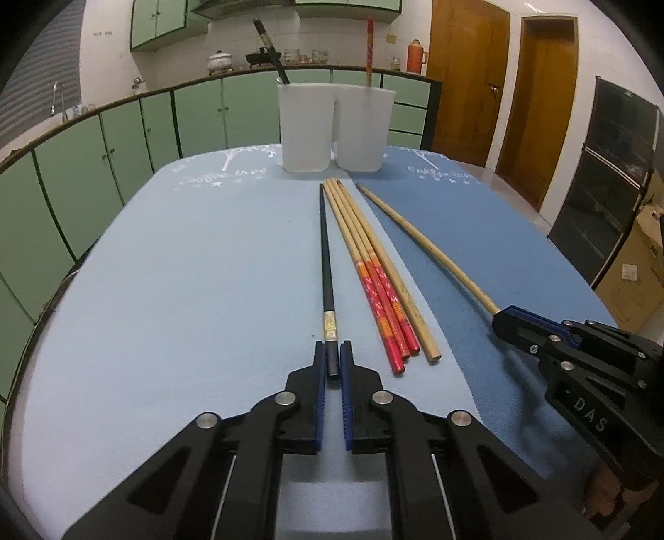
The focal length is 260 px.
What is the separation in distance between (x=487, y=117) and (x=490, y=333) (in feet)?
9.588

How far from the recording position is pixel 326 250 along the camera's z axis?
193 mm

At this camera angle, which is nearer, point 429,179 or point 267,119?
point 429,179

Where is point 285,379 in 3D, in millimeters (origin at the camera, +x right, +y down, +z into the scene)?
(-24, 50, 124)

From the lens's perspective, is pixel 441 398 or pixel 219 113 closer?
pixel 441 398

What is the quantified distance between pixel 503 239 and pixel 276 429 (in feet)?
0.941

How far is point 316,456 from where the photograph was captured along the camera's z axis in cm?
9.6

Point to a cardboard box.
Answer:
(639,274)

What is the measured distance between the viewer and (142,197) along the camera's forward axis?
275 mm

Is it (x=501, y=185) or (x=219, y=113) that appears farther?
(x=501, y=185)

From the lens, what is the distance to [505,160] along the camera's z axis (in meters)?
2.059

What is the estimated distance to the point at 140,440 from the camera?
8.5 cm

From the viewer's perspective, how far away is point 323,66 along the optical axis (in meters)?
1.327

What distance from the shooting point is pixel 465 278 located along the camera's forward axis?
0.571 ft

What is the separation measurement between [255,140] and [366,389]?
6.987 feet

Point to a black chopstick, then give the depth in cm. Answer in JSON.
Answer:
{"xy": [325, 249], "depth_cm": 19.4}

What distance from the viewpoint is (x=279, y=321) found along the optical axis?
150 mm

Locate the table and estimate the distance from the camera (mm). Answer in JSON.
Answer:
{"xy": [166, 270], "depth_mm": 176}

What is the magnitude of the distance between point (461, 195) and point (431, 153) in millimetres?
202

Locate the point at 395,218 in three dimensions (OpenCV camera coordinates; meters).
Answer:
(0.062, -0.063, 0.238)

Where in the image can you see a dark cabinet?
(606, 175)
